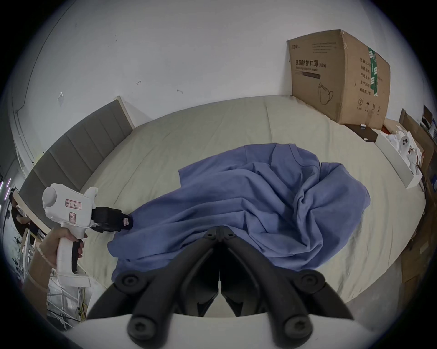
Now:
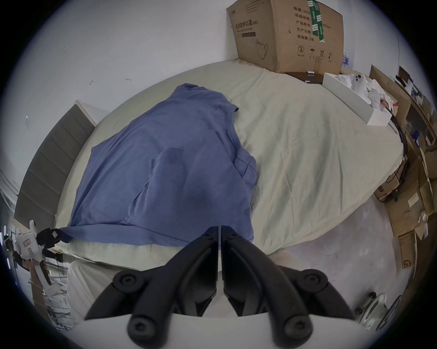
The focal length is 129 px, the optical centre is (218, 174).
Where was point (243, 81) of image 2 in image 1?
[316, 131]
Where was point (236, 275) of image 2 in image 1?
on the gripper
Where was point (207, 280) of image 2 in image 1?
on the gripper
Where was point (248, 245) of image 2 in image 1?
on the gripper
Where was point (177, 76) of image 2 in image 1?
[233, 103]
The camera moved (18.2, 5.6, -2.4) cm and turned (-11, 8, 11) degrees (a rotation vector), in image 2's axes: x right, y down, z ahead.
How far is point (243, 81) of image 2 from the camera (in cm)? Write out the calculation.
In image 1: (316, 131)
Lens distortion: too large to triangulate
Depth by eye ≈ 41.4 cm
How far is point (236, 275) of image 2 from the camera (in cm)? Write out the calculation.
In image 1: it moves with the camera, so can't triangulate
Depth by eye ≈ 6.7 cm
